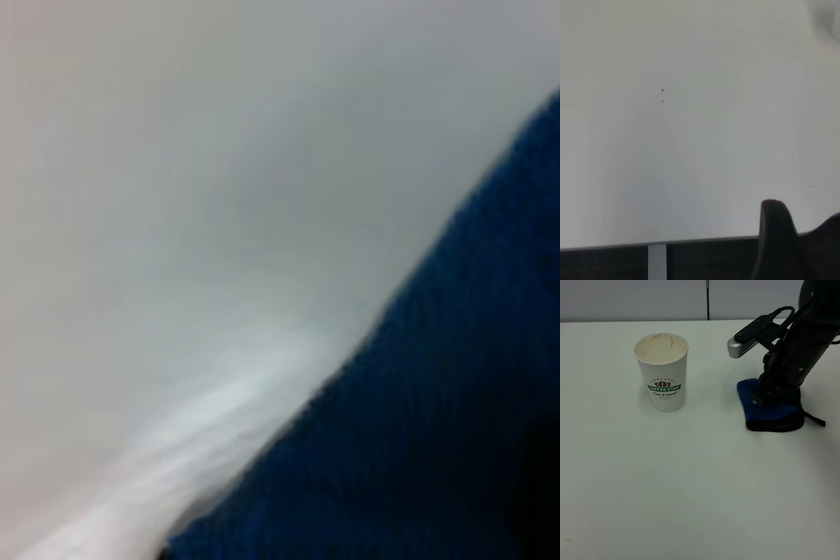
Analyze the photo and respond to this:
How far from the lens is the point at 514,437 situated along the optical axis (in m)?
0.12

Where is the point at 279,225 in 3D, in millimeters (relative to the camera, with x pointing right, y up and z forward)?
(0, 10, 129)

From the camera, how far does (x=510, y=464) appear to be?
0.396 feet

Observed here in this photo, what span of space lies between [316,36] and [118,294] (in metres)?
0.06

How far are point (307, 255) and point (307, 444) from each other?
0.111ft

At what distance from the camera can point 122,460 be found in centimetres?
12.9

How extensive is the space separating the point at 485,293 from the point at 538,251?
0.01 metres

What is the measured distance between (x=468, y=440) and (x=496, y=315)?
0.073 ft

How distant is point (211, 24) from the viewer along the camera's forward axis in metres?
0.13

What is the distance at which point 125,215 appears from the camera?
128 mm

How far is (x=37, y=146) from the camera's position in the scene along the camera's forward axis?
12.8 cm

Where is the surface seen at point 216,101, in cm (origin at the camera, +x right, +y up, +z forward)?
(-1.1, 3.2, 12.8)

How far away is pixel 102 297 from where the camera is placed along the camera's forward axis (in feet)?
0.42

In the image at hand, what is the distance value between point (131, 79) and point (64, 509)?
77mm

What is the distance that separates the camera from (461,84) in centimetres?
12.8

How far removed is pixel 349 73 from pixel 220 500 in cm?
8.1

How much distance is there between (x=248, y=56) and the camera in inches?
5.03

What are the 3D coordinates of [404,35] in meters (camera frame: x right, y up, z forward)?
(0.022, 0.044, 0.128)
